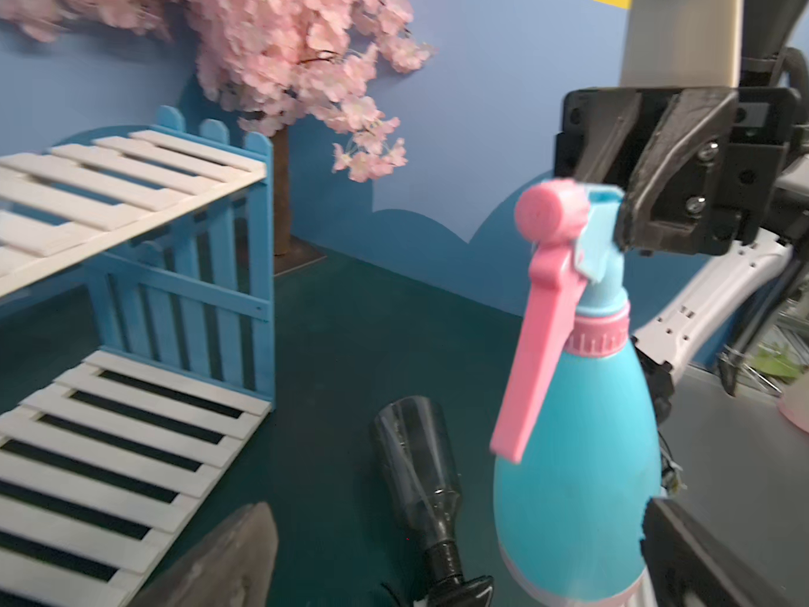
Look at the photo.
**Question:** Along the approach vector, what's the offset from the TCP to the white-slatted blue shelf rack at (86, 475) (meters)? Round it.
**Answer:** 0.17

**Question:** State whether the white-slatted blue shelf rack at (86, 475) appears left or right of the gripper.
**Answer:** left

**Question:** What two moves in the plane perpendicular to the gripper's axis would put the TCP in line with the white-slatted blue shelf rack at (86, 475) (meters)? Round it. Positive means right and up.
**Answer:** [-0.32, -0.21]

